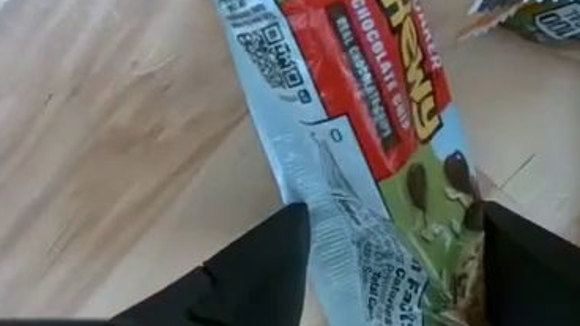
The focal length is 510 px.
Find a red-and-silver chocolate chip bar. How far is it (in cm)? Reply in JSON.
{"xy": [352, 118], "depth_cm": 8.4}
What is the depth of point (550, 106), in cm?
10.6
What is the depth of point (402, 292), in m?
0.09
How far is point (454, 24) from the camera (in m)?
0.10
